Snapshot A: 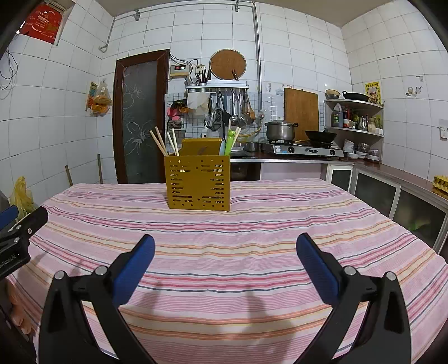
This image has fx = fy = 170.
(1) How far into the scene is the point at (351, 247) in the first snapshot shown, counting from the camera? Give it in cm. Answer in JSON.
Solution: {"result_cm": 22.1}
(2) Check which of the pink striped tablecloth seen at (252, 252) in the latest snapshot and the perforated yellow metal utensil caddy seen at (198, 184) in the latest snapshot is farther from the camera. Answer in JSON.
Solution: {"result": "perforated yellow metal utensil caddy"}
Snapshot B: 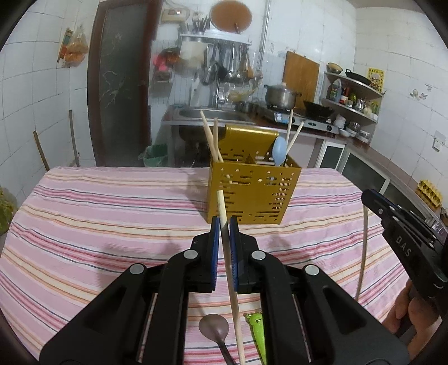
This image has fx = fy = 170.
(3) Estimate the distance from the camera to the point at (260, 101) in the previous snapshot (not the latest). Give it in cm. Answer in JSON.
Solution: {"result_cm": 152.1}
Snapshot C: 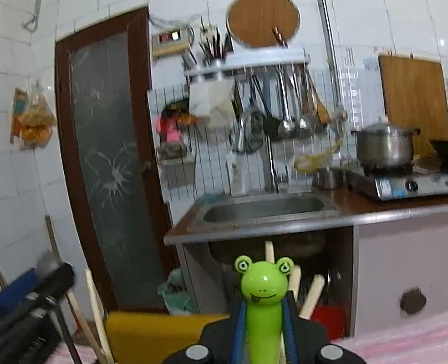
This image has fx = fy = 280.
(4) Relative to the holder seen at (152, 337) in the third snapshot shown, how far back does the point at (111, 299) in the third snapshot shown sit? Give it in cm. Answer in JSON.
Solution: {"result_cm": 148.7}
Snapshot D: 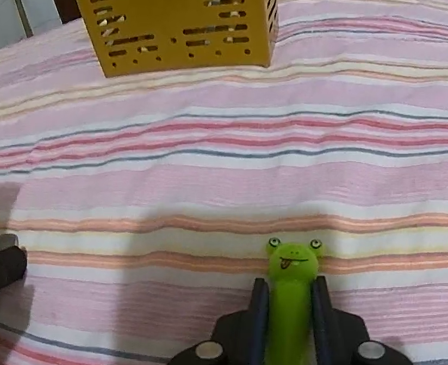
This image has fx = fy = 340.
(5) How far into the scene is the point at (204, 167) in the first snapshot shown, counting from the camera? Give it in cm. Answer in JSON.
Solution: {"result_cm": 37.8}
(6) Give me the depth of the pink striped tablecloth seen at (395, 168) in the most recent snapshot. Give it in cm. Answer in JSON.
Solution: {"result_cm": 15.1}
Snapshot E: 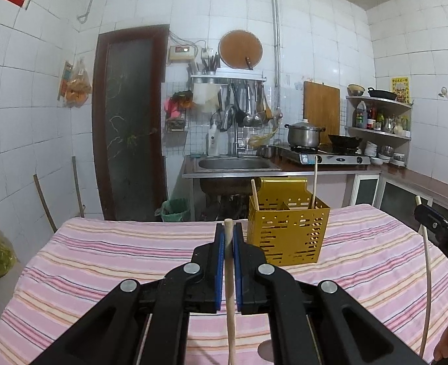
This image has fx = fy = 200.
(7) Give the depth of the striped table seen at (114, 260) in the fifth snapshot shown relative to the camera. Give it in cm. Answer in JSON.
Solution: {"result_cm": 36.2}
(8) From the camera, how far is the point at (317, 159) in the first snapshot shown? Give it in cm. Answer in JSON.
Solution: {"result_cm": 121.9}
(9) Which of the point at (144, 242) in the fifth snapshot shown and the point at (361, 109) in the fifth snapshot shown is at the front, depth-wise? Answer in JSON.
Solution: {"result": "point at (144, 242) in the fifth snapshot shown"}
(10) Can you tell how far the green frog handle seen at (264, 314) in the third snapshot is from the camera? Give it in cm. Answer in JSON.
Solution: {"result_cm": 10.5}
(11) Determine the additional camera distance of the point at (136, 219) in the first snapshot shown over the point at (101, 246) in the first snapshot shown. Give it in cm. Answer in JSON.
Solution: {"result_cm": 10.6}
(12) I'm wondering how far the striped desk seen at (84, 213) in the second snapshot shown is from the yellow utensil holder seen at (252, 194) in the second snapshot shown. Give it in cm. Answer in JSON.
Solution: {"result_cm": 33.7}
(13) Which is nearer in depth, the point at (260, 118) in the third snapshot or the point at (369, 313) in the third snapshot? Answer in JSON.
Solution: {"result": "point at (369, 313) in the third snapshot"}
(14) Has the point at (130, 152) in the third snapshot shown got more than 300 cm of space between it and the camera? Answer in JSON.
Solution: {"result": false}
